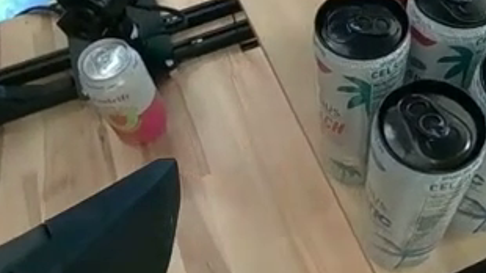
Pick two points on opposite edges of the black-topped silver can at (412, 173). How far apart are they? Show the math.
Actual size ≈ 5.2 cm
Edge pixels: (368, 170), (471, 179)
Size in the image = √((471 - 368)² + (179 - 170)²) = 103 px
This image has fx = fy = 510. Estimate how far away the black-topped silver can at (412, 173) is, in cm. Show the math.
Depth = focal length · actual size / size in the image = 510 · 5.2 / 103 = 25.7 cm
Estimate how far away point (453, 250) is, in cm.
35.7
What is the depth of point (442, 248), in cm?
35.8
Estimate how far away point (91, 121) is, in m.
0.624
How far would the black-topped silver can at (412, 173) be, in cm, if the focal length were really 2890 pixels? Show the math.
Depth = focal length · actual size / size in the image = 2890 · 5.2 / 103 = 145.9 cm
